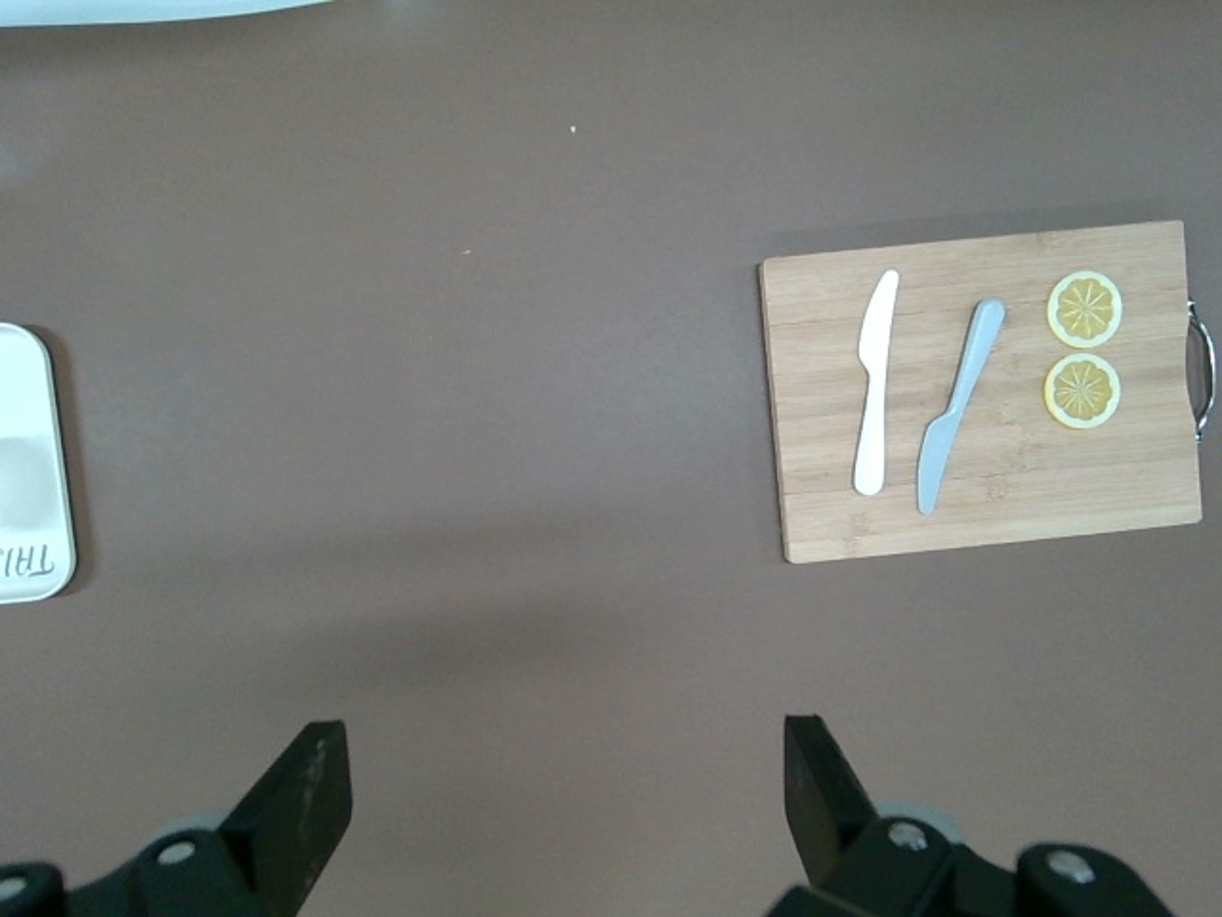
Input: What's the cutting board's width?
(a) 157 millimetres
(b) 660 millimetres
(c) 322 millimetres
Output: c
